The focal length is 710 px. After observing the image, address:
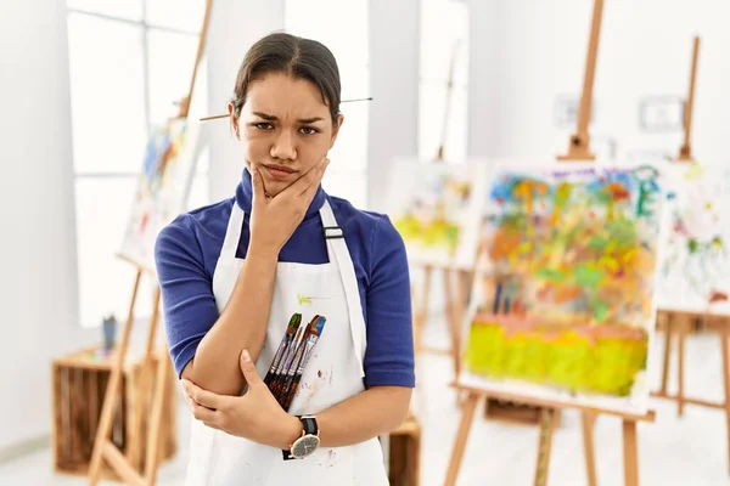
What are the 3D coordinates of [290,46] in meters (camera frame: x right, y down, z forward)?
(-0.11, -0.29, 1.05)

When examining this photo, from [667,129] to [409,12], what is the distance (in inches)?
90.5

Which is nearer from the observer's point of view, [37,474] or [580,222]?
[580,222]

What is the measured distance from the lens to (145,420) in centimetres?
285

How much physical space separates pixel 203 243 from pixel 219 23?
8.75ft

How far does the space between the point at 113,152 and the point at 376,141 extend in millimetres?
2045

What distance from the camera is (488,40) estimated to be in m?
6.41

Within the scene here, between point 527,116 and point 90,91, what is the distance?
4.23 meters

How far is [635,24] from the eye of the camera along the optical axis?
584cm

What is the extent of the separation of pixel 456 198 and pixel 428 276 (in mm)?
531

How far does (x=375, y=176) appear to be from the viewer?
16.4ft

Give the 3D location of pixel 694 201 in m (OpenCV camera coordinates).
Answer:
(1.54, -0.20, 3.31)

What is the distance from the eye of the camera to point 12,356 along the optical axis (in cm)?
290

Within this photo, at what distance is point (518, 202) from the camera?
227 centimetres

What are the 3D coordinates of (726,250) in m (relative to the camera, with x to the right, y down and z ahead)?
(1.64, 0.04, 3.21)

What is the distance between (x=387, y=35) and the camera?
16.3 feet

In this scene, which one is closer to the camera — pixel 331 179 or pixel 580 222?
pixel 580 222

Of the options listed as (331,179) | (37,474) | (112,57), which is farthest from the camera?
(331,179)

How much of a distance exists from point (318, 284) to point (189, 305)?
0.64 feet

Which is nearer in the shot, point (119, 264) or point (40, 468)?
point (40, 468)

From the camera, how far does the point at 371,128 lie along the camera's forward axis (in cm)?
491

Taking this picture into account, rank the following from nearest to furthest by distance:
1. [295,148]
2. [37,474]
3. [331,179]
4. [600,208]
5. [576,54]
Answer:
[295,148] < [600,208] < [37,474] < [331,179] < [576,54]

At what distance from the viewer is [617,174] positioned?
6.96 ft
